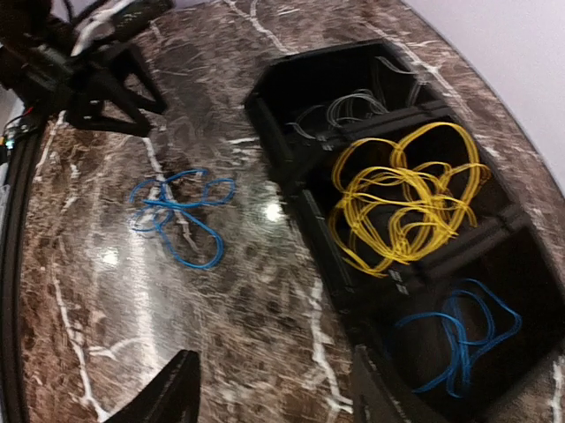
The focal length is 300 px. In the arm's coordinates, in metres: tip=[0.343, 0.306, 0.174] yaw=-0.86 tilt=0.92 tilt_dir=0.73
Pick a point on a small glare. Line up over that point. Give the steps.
Small glare: pixel (274, 211)
Spot straight below the gripper: (282, 359)
Gap right in the image ~ -0.006 m
Gap up in the image ~ 0.139 m
Image right, in the arm's axes = (cos(yaw), sin(yaw)) = (cos(-0.86), sin(-0.86)) = (0.652, -0.758)
Image up, in the arm's axes = (-sin(yaw), cos(yaw)) = (0.758, 0.652)
Move = gap right * image right + gap up * image up = -0.006 * (0.652, -0.758) + 0.139 * (0.758, 0.652) = (0.101, 0.095) m
Target = tip + move = (0.343, 0.306) + (0.101, 0.095) = (0.444, 0.401) m
Distance to move = sqrt(0.101**2 + 0.095**2) = 0.139 m
Lined up before moving (within 0.02 m)? 0.139 >= 0.02, so no
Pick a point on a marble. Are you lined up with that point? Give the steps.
Marble: pixel (110, 306)
Spot straight below the gripper: (282, 359)
Gap right in the image ~ -0.170 m
Gap up in the image ~ 0.041 m
Image right, in the arm's axes = (cos(yaw), sin(yaw)) = (cos(-0.86), sin(-0.86)) = (0.652, -0.758)
Image up, in the arm's axes = (-sin(yaw), cos(yaw)) = (0.758, 0.652)
Move = gap right * image right + gap up * image up = -0.170 * (0.652, -0.758) + 0.041 * (0.758, 0.652) = (-0.080, 0.156) m
Target = tip + move = (0.343, 0.306) + (-0.080, 0.156) = (0.263, 0.462) m
Distance to move = sqrt((-0.080)**2 + 0.156**2) = 0.175 m
Lined up (within 0.02 m)? 0.175 >= 0.02, so no
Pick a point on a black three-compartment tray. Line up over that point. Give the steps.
Black three-compartment tray: pixel (344, 70)
Spot straight below the gripper: (282, 359)
Gap right in the image ~ 0.078 m
Gap up in the image ~ 0.290 m
Image right, in the arm's axes = (cos(yaw), sin(yaw)) = (cos(-0.86), sin(-0.86)) = (0.652, -0.758)
Image up, in the arm's axes = (-sin(yaw), cos(yaw)) = (0.758, 0.652)
Move = gap right * image right + gap up * image up = 0.078 * (0.652, -0.758) + 0.290 * (0.758, 0.652) = (0.271, 0.130) m
Target = tip + move = (0.343, 0.306) + (0.271, 0.130) = (0.614, 0.436) m
Distance to move = sqrt(0.271**2 + 0.130**2) = 0.301 m
Lined up before moving (within 0.02 m)? 0.301 >= 0.02, so no
